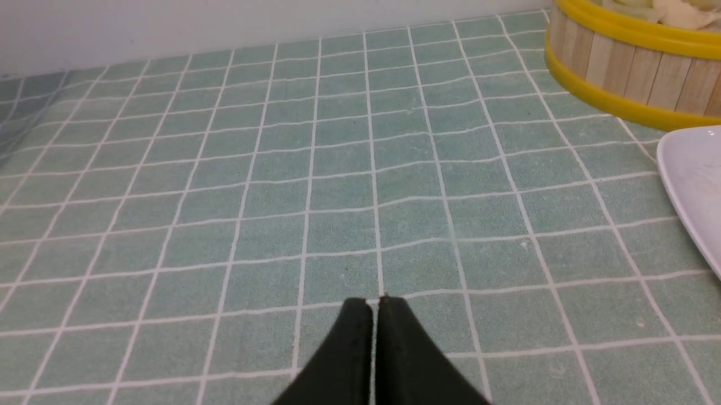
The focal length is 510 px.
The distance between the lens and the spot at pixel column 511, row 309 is 27.4 cm.
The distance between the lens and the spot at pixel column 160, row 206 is 36.7 cm.
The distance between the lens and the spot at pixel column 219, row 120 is 44.6 cm.
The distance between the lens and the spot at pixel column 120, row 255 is 33.3 cm.
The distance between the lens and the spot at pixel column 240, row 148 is 41.2 cm.
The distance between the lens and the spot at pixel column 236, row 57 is 53.5 cm.
